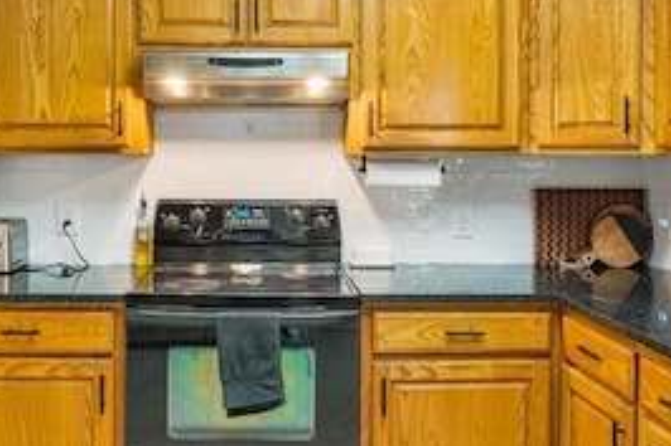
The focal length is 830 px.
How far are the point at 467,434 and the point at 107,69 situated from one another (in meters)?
1.76

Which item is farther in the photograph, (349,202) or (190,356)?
(349,202)

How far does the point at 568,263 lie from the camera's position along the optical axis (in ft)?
11.2

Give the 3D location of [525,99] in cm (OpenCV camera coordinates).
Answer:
(68, -45, 307)

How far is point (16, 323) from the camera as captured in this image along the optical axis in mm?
2614

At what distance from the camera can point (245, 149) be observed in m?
3.30

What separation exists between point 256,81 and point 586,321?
4.34 ft

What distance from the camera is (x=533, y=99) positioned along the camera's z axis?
120 inches

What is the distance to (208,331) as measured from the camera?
2642mm

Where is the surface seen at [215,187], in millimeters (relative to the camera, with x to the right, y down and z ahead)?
(-487, -143, 3296)

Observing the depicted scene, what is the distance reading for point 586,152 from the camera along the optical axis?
9.84 ft

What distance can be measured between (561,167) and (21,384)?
224cm

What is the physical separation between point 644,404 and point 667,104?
1010 millimetres

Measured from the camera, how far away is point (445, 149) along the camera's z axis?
3.09m

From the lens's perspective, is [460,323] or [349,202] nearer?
[460,323]

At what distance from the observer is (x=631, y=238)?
3.39 metres

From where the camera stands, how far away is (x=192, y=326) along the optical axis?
2637 millimetres

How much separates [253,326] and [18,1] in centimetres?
144

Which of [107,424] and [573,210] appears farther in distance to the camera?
[573,210]

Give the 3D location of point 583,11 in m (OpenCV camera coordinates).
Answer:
(0.85, -0.74, 2.95)

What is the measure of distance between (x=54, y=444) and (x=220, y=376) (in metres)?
0.59
